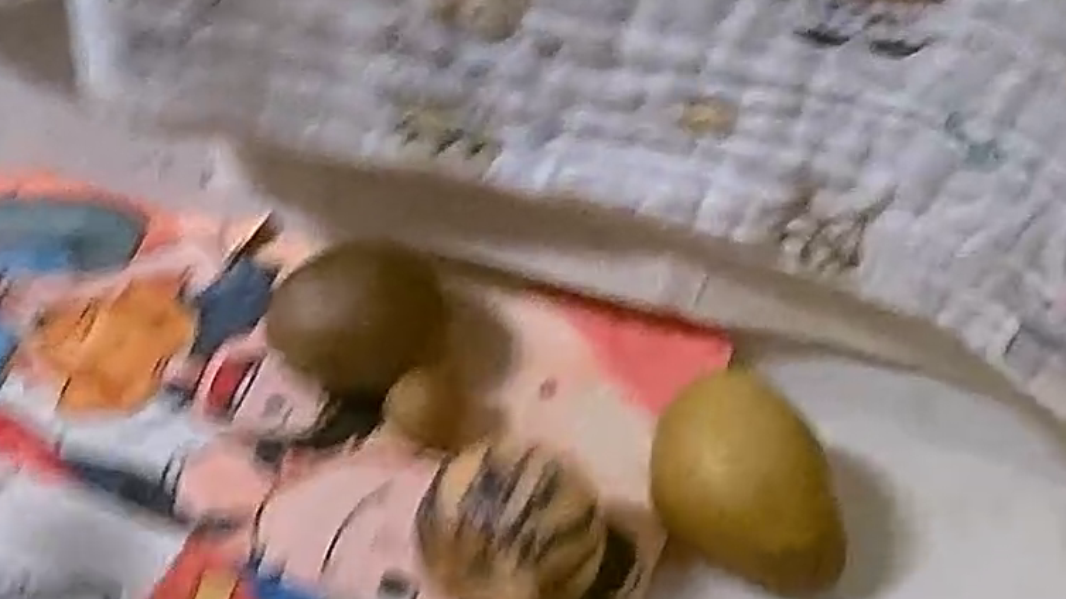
- Would the greenish oval fruit at pixel (748,483) have to move leftward in the picture to reach its centre?
= yes
- A card covers exactly one half of the image, right or left. Which half must it be if the greenish oval fruit at pixel (748,483) is hidden?
= right
